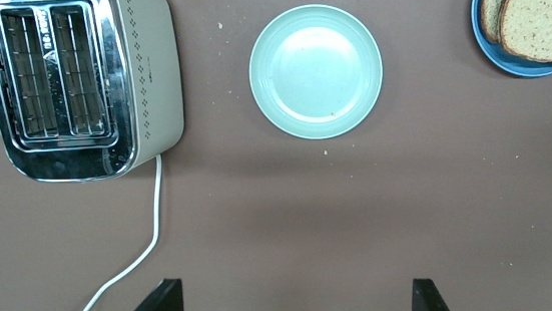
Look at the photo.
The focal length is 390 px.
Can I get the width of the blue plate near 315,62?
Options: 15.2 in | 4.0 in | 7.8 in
7.8 in
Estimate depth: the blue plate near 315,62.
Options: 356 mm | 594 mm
594 mm
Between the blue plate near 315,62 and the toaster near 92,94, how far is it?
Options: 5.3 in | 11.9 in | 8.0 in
11.9 in
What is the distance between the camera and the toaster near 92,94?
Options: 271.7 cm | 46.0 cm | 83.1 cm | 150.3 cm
46.0 cm
